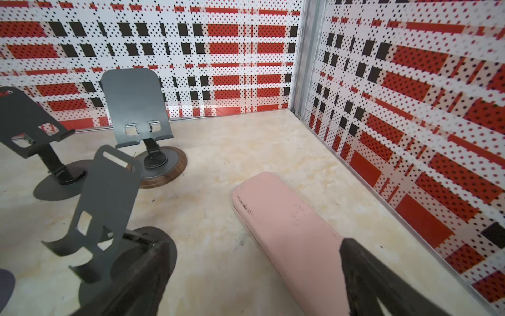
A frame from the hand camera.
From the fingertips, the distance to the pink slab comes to ten centimetres.
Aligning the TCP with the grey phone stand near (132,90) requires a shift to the left.
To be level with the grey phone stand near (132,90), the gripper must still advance twenty centimetres.
